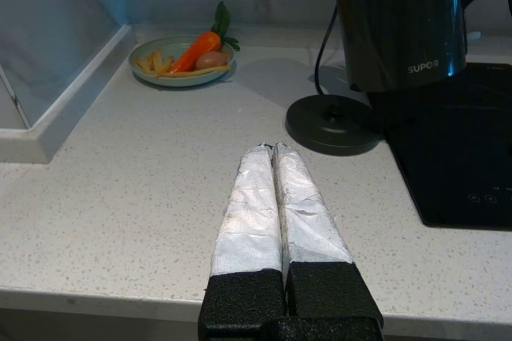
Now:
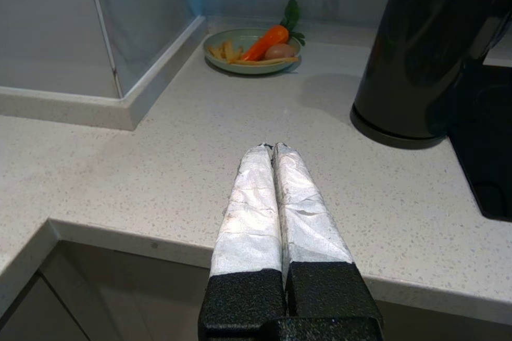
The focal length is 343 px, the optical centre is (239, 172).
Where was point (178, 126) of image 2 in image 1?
[101, 153]
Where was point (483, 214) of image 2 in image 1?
[423, 223]
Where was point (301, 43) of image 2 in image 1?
[235, 49]
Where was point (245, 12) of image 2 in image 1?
[174, 18]
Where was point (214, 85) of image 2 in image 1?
[142, 102]
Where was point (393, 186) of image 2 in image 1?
[333, 200]
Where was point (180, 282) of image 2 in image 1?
[114, 332]
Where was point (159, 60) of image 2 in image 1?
[76, 79]
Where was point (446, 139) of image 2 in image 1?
[383, 142]
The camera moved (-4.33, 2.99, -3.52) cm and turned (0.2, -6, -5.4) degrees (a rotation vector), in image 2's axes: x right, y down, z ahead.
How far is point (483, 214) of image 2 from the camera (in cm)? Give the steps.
Same point in image 1: (423, 223)
Lens distortion: small
Corrected for the turn = (423, 223) rotated by (-0.2, 6, 5.4) degrees = (466, 248)
Shift in y = 248 - 214 = 34 px
Pixels from centre = 248 - 172 = 76 px
Depth = (focal length × move down - pixels from centre × move ahead) / shift = (343 × 2.99 - 76 × (-3.52)) / 34 = (1025.57 - (-267.52)) / 34 = 1293.09 / 34 = 38.0 cm
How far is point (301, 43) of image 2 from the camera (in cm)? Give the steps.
Same point in image 1: (235, 49)
Lens distortion: small
Corrected for the turn = (235, 49) rotated by (-0.2, 6, 5.4) degrees = (283, 51)
Shift in x = 283 - 301 = -18 px
Pixels from centre = 283 - 239 = 44 px
Depth = (focal length × move right - pixels from centre × move ahead) / shift = (343 × (-4.33) - 44 × (-3.52)) / (-18) = (-1485.19 - (-154.88)) / (-18) = -1330.31 / (-18) = 73.9 cm
